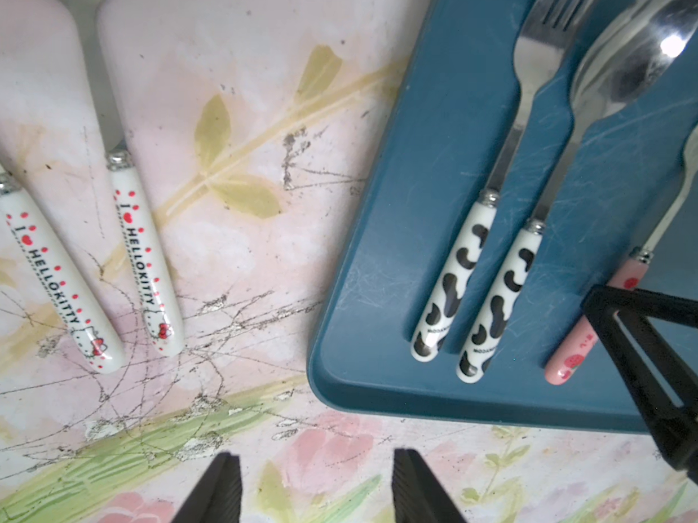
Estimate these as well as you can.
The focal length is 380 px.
Vertical offset of the spot near (57, 279) w.r.t. gripper axis, tool frame. Answer in a sentence.

Go 0.6 inches up.

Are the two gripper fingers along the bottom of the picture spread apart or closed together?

The gripper is open, with its two fingers spread apart.

Q: lateral offset of the spot near (57, 279) from the end effector's fingertips. Tell me briefly.

About 4.0 inches to the left, I think.

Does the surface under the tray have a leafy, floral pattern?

Yes, it does

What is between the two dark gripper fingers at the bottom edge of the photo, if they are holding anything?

They aren't holding anything

How far does the hand have to reach forward to get level with the spot near (57, 279)? Tell me briefly.

2.6 inches.

